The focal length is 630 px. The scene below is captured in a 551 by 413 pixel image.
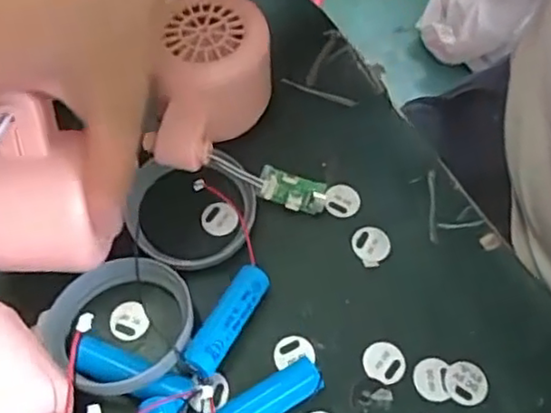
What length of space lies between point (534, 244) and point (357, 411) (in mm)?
134

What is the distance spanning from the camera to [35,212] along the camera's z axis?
24.3 cm

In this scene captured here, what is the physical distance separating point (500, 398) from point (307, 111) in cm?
15.6

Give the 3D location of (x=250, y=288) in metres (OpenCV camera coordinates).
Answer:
(-0.010, 0.034, 0.261)

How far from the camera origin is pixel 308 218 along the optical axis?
289 millimetres

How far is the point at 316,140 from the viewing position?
0.310m

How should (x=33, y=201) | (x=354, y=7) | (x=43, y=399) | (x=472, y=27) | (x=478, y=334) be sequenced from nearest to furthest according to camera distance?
(x=43, y=399) → (x=33, y=201) → (x=478, y=334) → (x=472, y=27) → (x=354, y=7)

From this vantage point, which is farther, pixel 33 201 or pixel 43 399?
pixel 33 201

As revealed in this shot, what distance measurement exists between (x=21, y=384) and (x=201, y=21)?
0.167m

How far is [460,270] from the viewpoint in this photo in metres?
0.281

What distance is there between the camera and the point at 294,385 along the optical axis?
24.8cm

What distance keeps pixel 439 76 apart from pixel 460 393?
1117 millimetres

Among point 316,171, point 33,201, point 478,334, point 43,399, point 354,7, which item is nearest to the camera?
point 43,399

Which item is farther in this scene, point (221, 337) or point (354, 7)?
point (354, 7)

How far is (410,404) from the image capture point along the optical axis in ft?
0.836

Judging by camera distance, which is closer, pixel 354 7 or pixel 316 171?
pixel 316 171

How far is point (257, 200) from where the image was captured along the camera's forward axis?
28.5 cm

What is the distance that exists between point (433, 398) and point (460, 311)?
0.128 feet

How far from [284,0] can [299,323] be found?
0.616 ft

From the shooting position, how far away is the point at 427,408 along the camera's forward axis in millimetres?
254

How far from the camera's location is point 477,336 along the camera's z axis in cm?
26.7

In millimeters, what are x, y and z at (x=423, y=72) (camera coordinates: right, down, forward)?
(305, -277, 1295)

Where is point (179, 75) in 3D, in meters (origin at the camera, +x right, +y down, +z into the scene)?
(-0.041, -0.056, 0.264)
